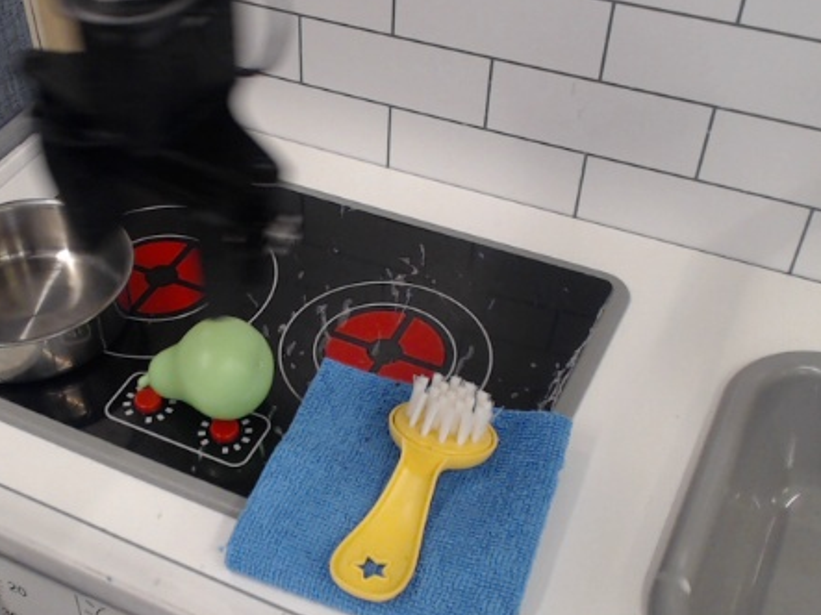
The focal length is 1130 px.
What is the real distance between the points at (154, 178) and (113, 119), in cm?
2.6
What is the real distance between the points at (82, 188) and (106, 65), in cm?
6.6
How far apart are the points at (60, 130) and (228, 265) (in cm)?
7.4
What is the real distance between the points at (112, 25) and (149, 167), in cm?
6.3
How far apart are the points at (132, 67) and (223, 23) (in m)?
0.035
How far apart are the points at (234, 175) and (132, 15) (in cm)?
5.4
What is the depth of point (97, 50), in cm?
32.9
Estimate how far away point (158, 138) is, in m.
0.341
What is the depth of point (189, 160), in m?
0.339
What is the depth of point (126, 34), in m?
0.310
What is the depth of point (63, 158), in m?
0.373
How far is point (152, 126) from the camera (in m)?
0.338
